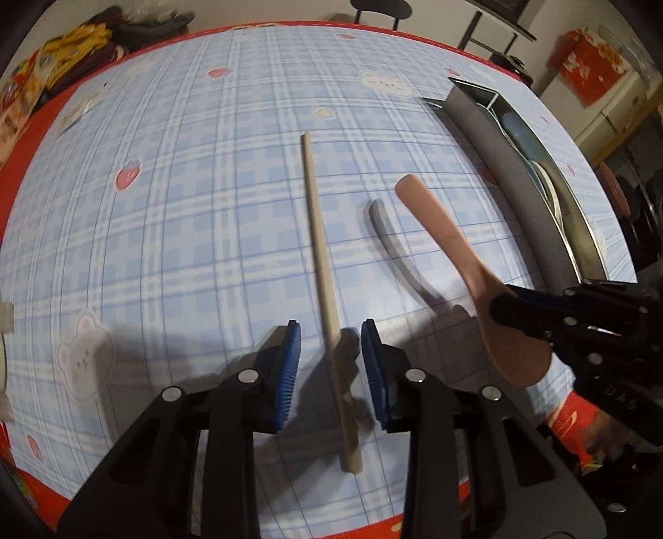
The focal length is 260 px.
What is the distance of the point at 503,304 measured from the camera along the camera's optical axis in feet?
0.380

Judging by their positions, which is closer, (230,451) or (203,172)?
(230,451)

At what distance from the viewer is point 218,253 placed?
137 millimetres

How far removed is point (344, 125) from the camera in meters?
0.191

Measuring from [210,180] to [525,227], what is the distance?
264 millimetres

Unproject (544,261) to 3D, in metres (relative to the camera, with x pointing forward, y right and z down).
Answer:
(0.168, 0.189, -0.004)

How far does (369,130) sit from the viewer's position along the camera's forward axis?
0.631 feet

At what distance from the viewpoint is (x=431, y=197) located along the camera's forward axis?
13.0 centimetres

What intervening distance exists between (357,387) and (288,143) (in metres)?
0.170

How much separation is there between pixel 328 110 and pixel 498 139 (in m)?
0.158

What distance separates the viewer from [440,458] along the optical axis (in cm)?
4.4

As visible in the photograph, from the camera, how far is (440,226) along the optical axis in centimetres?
12.6

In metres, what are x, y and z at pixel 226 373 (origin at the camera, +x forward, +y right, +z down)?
(0.116, -0.054, 0.056)

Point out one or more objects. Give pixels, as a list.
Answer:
- red sleeve [574, 419]

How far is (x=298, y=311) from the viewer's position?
13.4 centimetres

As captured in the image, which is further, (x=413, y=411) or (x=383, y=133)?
(x=383, y=133)

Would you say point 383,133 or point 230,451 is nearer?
point 230,451

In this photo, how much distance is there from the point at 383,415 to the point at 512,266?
0.562ft
